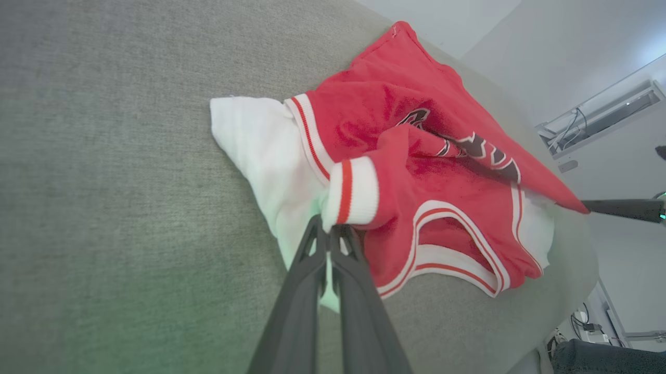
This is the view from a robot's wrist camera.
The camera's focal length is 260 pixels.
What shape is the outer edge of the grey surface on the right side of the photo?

Curved, like an arc

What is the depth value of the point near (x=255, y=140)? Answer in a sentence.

The scene depth at the point near (x=255, y=140) is 13.4 cm.

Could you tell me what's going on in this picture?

A dark two-fingered gripper is at a red and white garment with striped trim lying on a grey surface, while another dark tool tip touches the garment from the right.

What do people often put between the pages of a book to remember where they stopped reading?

A bookmark

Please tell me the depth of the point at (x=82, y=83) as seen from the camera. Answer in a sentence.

Looking through the camera, the point at (x=82, y=83) is about 11.3 cm away.

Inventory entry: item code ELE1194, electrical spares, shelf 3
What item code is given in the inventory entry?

The item code given is ELE1194.

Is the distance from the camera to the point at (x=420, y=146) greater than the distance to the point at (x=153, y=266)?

Yep.

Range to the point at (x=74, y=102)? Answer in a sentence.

Seen from the camera, the point at (x=74, y=102) lies at a depth of 10.8 cm.

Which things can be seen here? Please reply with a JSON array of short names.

["red and white garment", "grey tabletop", "dark gripper fingers", "dark tool tip at right", "cables", "pale wall or floor"]

